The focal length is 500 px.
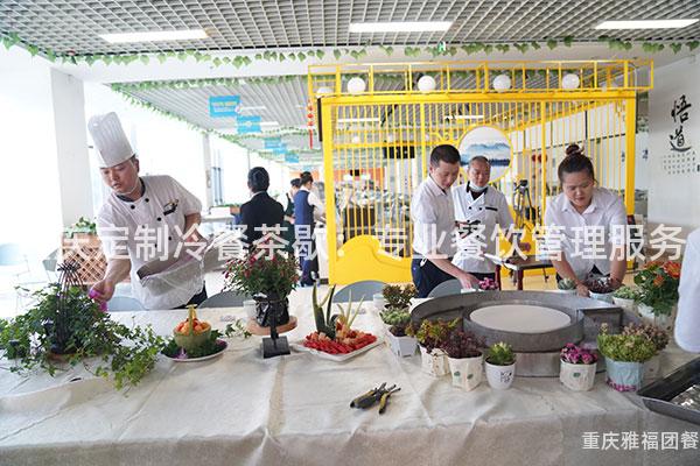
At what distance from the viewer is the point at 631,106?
6.68 metres

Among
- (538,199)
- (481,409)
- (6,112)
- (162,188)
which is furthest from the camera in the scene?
(538,199)

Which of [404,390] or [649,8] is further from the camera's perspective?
[649,8]

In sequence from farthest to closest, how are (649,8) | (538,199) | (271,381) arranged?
(538,199), (649,8), (271,381)

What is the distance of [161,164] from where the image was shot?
37.6ft

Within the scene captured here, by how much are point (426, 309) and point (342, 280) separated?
4560mm

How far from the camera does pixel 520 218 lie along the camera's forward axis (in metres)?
7.24

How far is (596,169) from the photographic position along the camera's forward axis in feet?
27.1

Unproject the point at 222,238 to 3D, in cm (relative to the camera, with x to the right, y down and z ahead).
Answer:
(-168, 7, 656)

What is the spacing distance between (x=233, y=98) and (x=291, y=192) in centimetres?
181

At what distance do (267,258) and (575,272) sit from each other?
1861 mm

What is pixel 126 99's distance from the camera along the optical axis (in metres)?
8.70

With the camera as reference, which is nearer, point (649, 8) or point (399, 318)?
point (399, 318)

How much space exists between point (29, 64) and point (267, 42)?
2.90 metres

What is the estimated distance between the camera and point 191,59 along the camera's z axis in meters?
6.33

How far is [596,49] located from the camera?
21.1 ft

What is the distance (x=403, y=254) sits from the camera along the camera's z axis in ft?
23.2

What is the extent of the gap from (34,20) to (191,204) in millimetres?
3193

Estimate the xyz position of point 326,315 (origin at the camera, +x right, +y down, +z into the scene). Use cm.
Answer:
(-10, 35, 212)

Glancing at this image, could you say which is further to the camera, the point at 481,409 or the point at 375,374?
the point at 375,374

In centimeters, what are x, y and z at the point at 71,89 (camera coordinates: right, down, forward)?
(-367, -190, 658)

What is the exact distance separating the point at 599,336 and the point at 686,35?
6.07 metres

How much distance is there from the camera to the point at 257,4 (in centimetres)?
461
